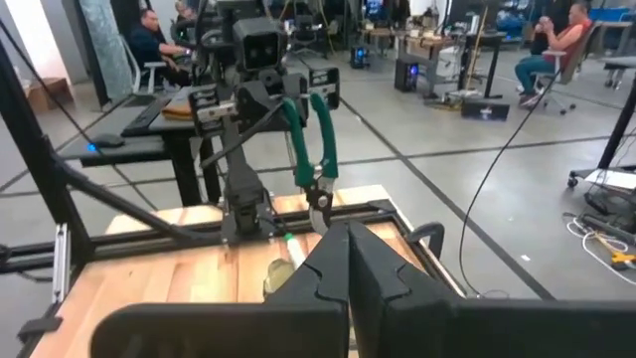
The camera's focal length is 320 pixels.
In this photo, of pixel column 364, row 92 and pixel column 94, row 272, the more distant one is pixel column 364, row 92.
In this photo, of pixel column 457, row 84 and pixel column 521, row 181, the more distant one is pixel column 457, row 84.
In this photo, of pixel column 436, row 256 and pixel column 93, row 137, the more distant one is pixel column 93, row 137.
